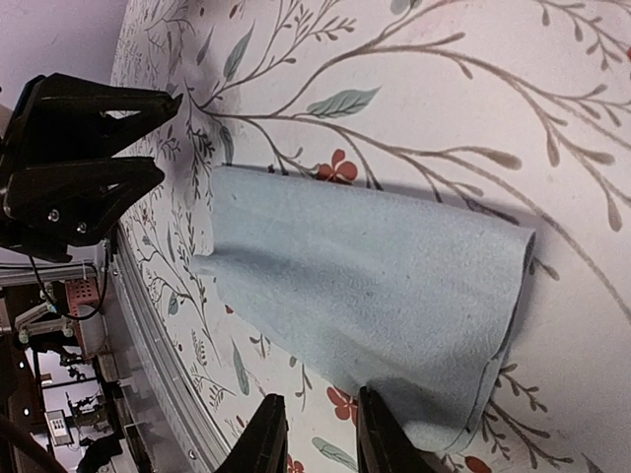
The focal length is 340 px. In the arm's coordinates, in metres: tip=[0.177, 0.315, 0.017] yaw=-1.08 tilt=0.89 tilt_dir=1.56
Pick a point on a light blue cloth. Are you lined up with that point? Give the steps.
Light blue cloth: pixel (388, 291)
Going straight down, the gripper lands at: (344, 394)
Error right in the picture ≈ 0.017 m
Error up in the picture ≈ 0.038 m
Picture right, in the arm's axes = (cos(yaw), sin(yaw)) = (cos(-1.08), sin(-1.08)) = (0.471, -0.882)
Picture up, in the arm's axes = (-sin(yaw), cos(yaw)) = (0.882, 0.471)
Move = error right * picture right + error up * picture up = 0.017 * (0.471, -0.882) + 0.038 * (0.882, 0.471) = (0.042, 0.003) m
New position = tip + move = (0.177, 0.315) + (0.042, 0.003) = (0.219, 0.318) m
Distance to move = sqrt(0.042^2 + 0.003^2) = 0.042 m
Lined up (within 0.02 m)? 0.042 >= 0.02, so no
